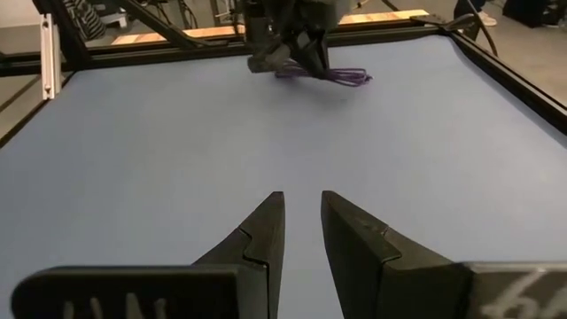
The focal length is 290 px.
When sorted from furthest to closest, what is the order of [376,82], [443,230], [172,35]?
[172,35] → [376,82] → [443,230]

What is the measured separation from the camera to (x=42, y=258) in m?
0.27

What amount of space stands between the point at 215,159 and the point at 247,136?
0.175ft

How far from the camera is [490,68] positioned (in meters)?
0.44

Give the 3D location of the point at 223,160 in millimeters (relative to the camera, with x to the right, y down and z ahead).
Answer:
(-70, 4, 349)

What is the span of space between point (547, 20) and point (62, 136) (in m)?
3.38

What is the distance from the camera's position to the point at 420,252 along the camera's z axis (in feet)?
0.21

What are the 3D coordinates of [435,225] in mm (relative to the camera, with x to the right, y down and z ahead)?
(142, 63, 266)

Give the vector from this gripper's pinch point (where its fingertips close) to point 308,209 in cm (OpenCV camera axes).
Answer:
(1.6, 3.3, 18.0)

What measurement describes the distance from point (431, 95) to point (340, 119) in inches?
5.61

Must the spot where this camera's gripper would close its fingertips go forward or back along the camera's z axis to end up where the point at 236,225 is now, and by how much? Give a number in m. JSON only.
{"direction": "forward", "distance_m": 0.173}

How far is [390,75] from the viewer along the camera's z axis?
459 mm

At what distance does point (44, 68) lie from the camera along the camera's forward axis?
49.6 centimetres

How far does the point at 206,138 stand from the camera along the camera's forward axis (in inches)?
14.98

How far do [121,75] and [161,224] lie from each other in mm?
368

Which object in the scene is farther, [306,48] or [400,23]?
[400,23]

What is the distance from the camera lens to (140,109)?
44.2 cm

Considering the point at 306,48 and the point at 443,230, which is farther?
the point at 306,48

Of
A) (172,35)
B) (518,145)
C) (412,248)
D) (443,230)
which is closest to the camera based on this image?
(412,248)

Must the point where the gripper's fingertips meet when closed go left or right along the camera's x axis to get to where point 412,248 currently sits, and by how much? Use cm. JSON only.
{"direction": "right", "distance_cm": 1.9}

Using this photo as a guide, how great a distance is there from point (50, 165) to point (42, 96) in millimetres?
207

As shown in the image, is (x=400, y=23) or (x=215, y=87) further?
(x=400, y=23)

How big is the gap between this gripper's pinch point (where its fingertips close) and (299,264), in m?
0.16

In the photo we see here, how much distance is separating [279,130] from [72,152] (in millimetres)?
275

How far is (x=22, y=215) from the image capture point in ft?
1.02

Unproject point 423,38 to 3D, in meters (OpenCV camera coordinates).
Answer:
(0.269, -0.227, 0.548)

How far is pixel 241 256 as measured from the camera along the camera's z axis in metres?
0.06
